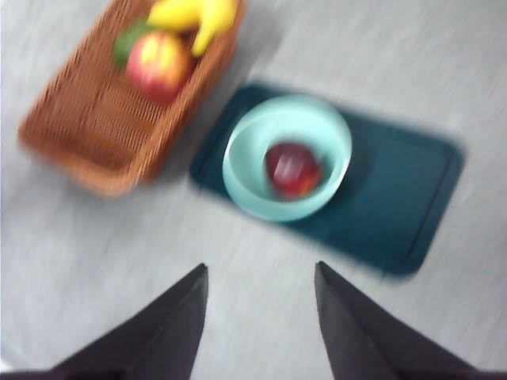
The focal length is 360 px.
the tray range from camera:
0.35 m
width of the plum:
0.05 m
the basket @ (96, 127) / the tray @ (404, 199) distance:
0.39 m
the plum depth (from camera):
0.33 m
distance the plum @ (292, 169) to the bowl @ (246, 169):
0.06 m
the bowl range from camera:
0.37 m
